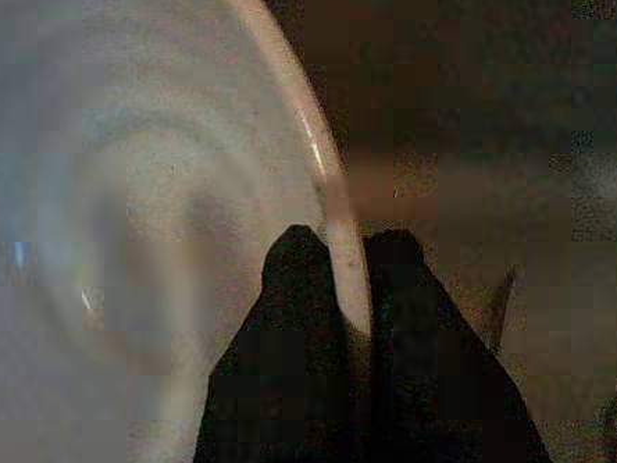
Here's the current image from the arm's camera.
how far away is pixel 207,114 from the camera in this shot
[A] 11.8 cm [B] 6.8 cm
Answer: [A] 11.8 cm
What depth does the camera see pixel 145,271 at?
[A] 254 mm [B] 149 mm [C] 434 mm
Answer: [B] 149 mm
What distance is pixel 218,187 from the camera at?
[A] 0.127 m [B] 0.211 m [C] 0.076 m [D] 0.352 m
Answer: [A] 0.127 m
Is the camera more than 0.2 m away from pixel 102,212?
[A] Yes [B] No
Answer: [B] No
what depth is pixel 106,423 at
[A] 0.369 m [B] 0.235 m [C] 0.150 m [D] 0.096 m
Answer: [C] 0.150 m
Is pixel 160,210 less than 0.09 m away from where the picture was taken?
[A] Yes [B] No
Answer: [B] No
